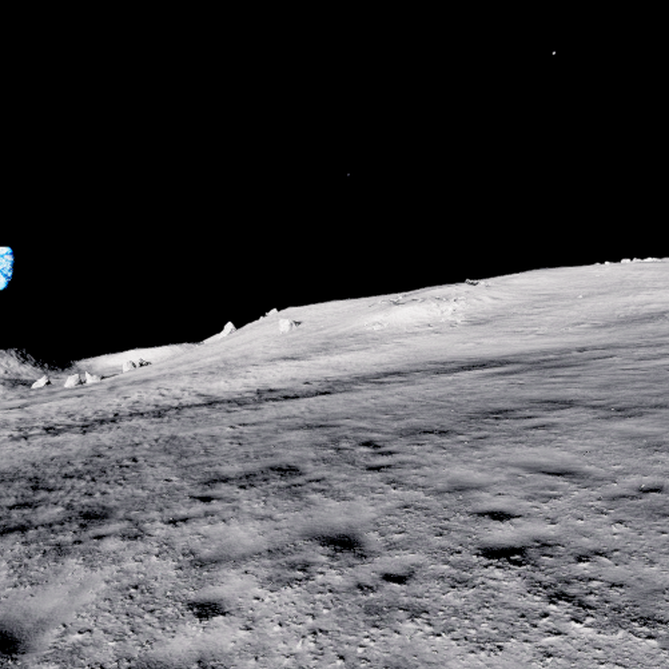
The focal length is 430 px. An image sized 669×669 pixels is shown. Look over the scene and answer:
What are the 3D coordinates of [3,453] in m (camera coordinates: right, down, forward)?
(-15.36, 5.51, 19.95)

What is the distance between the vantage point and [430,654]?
3.96 meters

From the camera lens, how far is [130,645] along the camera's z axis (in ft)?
15.6

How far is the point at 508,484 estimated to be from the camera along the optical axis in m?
7.42

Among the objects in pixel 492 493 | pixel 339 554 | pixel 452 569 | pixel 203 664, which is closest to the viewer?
pixel 203 664

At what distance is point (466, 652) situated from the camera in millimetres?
3922

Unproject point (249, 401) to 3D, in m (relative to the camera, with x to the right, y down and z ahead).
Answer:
(-4.91, 3.84, 24.64)

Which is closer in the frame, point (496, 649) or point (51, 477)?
point (496, 649)

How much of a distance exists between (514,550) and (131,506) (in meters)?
7.83

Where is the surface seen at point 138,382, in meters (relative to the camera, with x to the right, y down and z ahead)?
(-24.22, 5.94, 52.85)

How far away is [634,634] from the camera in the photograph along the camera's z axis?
381cm

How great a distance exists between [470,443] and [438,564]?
4.99 meters

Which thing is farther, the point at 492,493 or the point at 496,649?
the point at 492,493

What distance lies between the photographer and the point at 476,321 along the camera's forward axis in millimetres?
45114

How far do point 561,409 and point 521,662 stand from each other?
9339mm

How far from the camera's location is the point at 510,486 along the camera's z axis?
23.9ft

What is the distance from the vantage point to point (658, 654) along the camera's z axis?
3.57 m

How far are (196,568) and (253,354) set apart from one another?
50246 mm

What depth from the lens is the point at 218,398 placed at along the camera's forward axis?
2849 cm

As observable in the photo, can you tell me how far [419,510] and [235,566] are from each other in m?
2.91

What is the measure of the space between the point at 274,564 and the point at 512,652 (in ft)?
10.6

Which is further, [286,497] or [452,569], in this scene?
[286,497]

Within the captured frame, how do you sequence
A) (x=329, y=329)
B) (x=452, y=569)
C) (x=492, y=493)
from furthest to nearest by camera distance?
(x=329, y=329)
(x=492, y=493)
(x=452, y=569)
